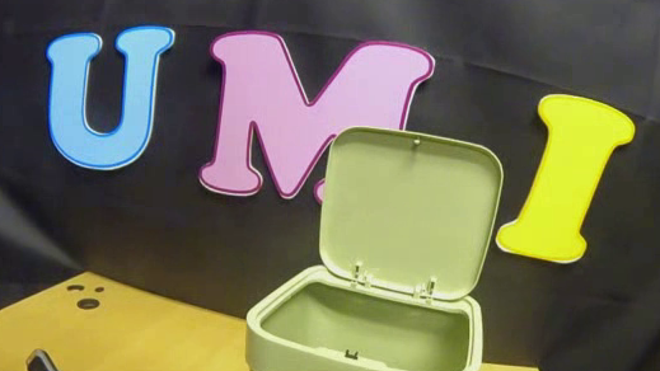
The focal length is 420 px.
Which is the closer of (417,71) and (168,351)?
(417,71)

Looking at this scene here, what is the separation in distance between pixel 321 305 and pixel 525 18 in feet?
1.735

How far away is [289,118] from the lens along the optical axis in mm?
604

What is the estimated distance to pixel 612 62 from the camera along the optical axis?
47.0cm

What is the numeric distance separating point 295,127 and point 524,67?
1.138 ft

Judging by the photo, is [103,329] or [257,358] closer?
[257,358]

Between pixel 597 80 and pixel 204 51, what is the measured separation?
601 mm

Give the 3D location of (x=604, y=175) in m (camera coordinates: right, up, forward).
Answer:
(0.404, 0.028, 0.509)

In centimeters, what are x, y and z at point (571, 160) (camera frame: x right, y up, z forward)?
(34.5, 5.0, 51.6)

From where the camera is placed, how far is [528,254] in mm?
572

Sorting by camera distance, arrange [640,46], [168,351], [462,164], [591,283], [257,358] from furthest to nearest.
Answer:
1. [168,351]
2. [591,283]
3. [640,46]
4. [462,164]
5. [257,358]

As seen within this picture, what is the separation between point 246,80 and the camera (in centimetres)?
60.2

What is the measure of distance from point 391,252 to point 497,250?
242 mm

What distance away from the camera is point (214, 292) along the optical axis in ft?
2.485

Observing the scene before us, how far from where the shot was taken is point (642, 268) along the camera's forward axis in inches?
20.51

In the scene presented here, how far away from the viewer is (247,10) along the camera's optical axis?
1.914 ft

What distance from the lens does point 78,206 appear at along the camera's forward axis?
29.78 inches

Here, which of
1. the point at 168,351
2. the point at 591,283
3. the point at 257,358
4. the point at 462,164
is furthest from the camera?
the point at 168,351

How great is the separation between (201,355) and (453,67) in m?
0.668

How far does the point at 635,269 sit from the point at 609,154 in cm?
23.7

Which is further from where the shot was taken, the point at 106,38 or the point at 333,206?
the point at 106,38

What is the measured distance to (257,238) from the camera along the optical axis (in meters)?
0.679

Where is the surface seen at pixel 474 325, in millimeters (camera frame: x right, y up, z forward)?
(132, -146, 338)
